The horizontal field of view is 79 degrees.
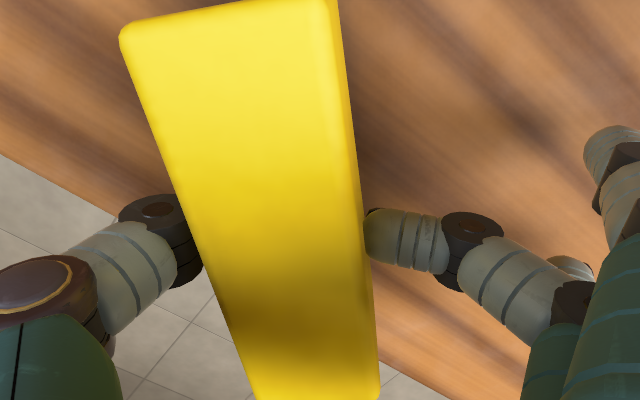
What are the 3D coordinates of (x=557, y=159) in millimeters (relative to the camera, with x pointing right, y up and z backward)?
(134, 23, -218)

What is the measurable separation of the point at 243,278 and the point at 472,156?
146mm

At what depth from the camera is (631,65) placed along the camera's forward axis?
0.634 feet

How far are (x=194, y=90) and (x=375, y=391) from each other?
0.14m

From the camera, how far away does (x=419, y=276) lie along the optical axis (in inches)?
10.18

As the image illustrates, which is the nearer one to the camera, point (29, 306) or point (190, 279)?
point (29, 306)

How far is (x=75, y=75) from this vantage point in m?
0.20

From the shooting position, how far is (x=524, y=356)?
29.6 cm

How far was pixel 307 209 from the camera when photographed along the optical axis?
0.13 m

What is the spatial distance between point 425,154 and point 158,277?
0.490ft

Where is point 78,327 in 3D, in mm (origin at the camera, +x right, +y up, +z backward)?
(-69, -36, -110)

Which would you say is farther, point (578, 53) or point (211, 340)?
point (211, 340)

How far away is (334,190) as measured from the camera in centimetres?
12.2

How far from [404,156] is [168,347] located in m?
1.36

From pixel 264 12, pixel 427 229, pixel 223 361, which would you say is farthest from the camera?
pixel 223 361

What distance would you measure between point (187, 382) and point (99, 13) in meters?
1.50

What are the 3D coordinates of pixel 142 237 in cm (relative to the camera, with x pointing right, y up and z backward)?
(-6.8, -1.4, -14.8)

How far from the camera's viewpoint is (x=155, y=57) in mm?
106

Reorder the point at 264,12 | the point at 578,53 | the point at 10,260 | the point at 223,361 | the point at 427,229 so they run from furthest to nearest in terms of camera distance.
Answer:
the point at 223,361 > the point at 10,260 > the point at 578,53 > the point at 427,229 > the point at 264,12

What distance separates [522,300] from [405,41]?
5.02 inches

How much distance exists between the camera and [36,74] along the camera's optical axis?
0.20m

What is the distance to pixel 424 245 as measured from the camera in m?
0.16

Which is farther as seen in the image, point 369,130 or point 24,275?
point 369,130
